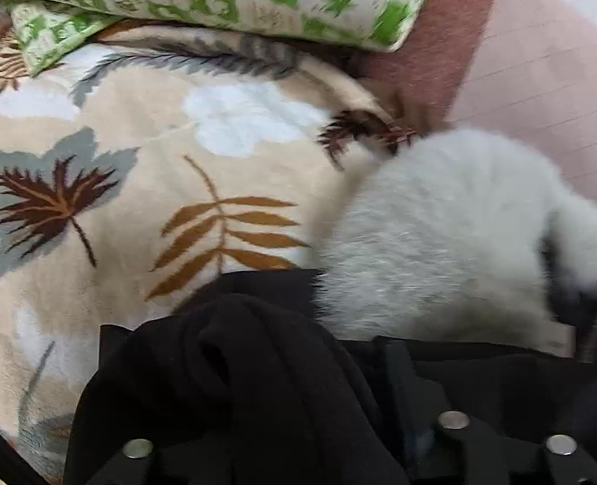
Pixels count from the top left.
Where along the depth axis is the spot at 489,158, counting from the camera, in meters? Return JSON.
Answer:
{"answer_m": 0.184}
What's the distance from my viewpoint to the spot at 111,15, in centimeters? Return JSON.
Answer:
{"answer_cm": 27.3}
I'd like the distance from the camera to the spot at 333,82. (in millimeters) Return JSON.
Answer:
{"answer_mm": 277}
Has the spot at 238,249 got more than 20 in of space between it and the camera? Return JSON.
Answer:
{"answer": false}
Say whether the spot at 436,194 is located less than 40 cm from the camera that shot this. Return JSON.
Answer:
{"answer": true}
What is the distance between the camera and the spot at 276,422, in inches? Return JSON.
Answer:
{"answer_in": 2.9}
